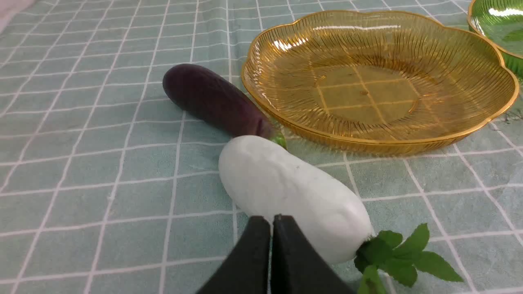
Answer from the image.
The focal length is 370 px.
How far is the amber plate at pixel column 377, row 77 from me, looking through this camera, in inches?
about 15.9 in

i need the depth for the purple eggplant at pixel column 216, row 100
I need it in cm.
about 31.8 cm

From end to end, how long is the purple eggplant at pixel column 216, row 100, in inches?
about 5.2 in

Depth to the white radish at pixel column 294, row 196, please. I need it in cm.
about 21.5 cm

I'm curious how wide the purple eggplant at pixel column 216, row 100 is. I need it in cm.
about 4.1 cm

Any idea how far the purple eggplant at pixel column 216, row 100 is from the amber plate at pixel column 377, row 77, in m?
about 0.189 m

